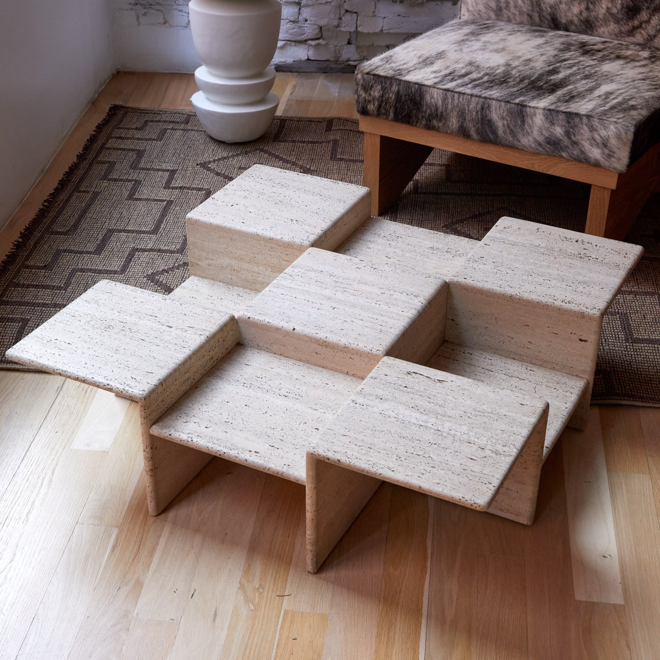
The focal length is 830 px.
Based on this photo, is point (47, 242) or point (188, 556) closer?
point (188, 556)

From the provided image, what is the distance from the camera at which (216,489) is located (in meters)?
1.37

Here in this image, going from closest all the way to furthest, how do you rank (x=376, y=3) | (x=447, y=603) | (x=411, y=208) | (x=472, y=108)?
(x=447, y=603), (x=472, y=108), (x=411, y=208), (x=376, y=3)

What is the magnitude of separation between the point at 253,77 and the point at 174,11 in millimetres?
677

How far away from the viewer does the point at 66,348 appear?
127 centimetres

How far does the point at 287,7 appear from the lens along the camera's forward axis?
2.88m

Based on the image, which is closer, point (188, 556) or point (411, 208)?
point (188, 556)

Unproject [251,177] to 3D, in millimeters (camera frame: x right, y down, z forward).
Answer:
(-162, -317, 1734)

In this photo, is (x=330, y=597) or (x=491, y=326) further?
(x=491, y=326)

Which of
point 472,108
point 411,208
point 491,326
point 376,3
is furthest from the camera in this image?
point 376,3

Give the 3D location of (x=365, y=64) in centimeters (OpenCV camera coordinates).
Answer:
(8, -63, 197)

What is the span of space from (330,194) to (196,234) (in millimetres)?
283

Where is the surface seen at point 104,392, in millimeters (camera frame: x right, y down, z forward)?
(-426, 118, 1578)

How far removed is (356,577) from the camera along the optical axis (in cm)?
121

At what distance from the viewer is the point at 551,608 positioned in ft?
3.83

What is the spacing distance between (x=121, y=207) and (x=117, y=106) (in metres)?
0.68

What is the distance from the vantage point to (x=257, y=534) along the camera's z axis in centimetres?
129

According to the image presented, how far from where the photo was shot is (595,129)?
1.71m

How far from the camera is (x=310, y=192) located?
1676mm

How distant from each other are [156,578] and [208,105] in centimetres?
158

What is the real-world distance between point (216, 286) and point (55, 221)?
72 cm

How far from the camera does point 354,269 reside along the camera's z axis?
1.46m

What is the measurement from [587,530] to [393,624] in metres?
0.35
